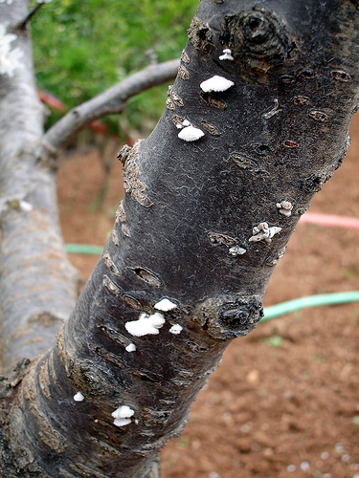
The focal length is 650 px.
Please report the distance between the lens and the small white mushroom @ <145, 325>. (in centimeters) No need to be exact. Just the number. 45
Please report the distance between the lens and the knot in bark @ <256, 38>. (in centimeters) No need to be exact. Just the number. 38
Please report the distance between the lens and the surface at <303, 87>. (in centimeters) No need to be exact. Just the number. 39
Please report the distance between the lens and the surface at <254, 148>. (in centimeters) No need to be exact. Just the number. 40
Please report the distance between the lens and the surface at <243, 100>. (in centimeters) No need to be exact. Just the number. 40
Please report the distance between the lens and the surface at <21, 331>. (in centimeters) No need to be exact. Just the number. 64
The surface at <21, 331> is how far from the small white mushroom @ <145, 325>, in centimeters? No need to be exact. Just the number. 24
